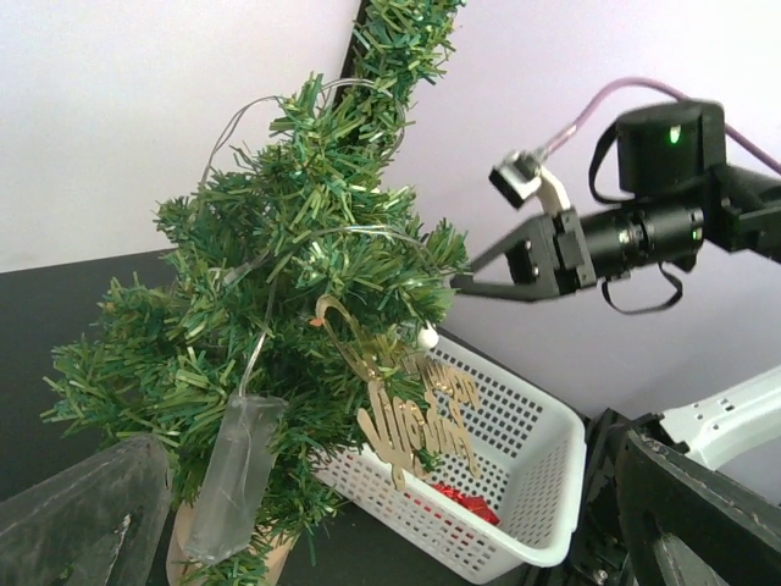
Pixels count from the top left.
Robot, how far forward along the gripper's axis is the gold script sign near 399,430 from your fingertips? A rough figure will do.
about 8 centimetres
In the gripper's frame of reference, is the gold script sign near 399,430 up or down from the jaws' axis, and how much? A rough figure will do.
6 centimetres down
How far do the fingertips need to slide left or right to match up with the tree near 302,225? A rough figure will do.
4 centimetres left
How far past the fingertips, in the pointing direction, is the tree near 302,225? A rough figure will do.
about 14 centimetres
